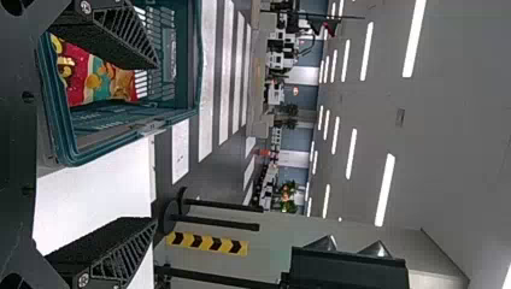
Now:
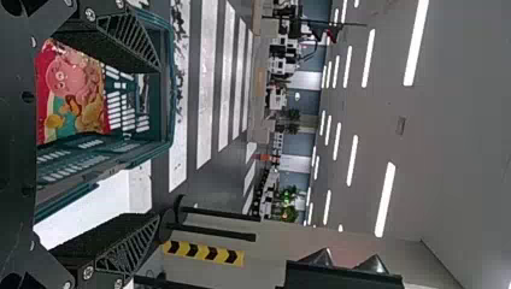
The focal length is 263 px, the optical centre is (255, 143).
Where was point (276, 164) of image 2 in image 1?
[275, 159]
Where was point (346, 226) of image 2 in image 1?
[346, 218]
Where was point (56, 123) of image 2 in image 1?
[94, 84]
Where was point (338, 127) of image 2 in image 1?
[336, 121]
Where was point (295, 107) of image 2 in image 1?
[293, 103]
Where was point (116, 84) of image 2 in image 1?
hidden
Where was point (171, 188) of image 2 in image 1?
[174, 180]
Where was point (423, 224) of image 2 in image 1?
[423, 213]
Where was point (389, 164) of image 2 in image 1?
[389, 155]
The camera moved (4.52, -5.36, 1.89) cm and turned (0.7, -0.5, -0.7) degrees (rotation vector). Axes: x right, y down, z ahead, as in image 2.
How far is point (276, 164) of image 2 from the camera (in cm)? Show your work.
Same point in image 1: (275, 159)
Lens distortion: small
With the camera's turn undone = (275, 159) rotated by (-0.7, 0.5, 0.7) degrees = (277, 162)
Disparity in y = 162 − 164 = -2 px, too small to triangulate
Depth ≈ 1340.5 cm
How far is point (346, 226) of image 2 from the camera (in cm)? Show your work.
Same point in image 1: (346, 218)
Lens distortion: small
With the camera's turn undone = (346, 218) rotated by (-0.7, 0.5, 0.7) degrees = (348, 223)
Disparity in y = 223 − 226 = -3 px, too small to triangulate
Depth ≈ 609.3 cm
